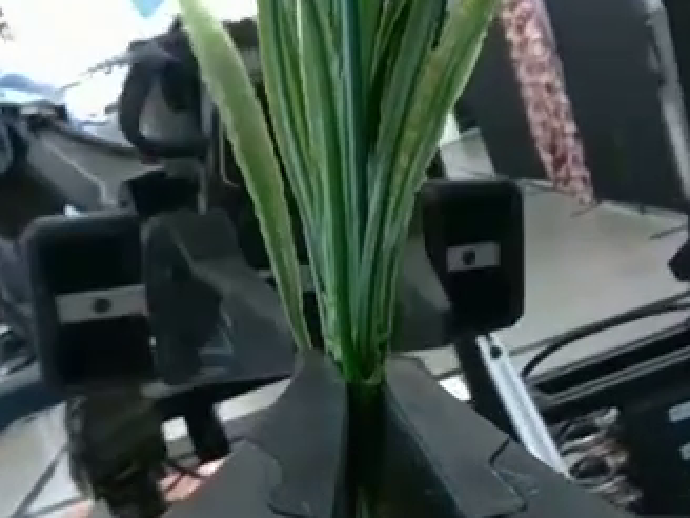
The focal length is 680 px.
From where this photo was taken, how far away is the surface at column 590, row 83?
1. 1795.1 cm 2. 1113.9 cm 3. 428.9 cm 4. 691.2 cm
3.
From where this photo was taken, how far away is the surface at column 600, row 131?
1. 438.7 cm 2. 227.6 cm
1.
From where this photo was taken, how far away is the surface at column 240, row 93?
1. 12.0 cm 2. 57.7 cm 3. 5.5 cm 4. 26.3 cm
1.
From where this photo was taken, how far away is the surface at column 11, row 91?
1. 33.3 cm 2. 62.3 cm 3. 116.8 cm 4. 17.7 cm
3.
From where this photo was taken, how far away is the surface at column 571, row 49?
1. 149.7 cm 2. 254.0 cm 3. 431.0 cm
3.
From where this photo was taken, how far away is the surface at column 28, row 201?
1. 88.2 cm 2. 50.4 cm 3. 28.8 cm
2.
